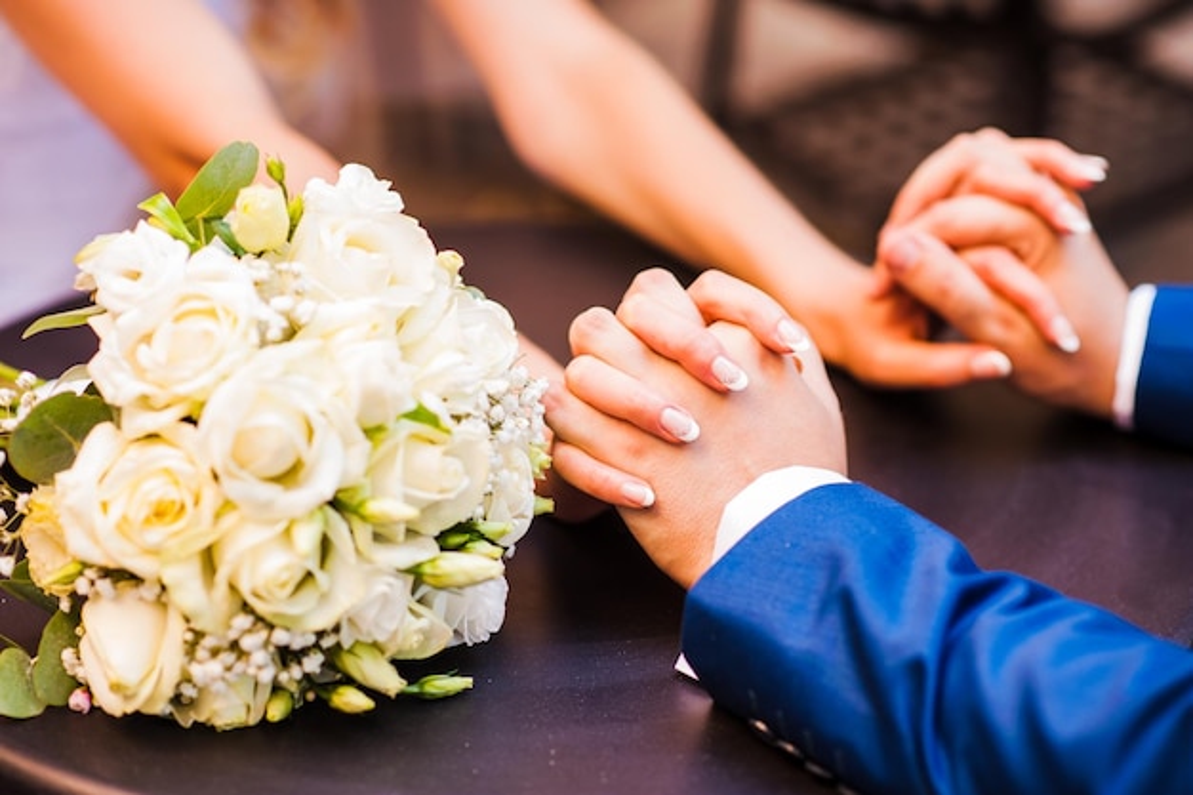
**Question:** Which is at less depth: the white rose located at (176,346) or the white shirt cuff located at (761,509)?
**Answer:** That's the white rose.

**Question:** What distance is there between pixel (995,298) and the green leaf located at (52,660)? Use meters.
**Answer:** Somewhere around 0.468 m.

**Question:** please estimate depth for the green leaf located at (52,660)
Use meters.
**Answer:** Estimated at 0.696 m.

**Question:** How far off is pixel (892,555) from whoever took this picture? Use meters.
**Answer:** The camera is 0.712 m from pixel (892,555).

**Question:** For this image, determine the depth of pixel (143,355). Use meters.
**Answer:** Close to 0.650 m.

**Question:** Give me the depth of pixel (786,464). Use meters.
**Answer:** Close to 0.783 m.

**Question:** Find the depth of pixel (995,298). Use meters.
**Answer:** Estimated at 0.966 m.

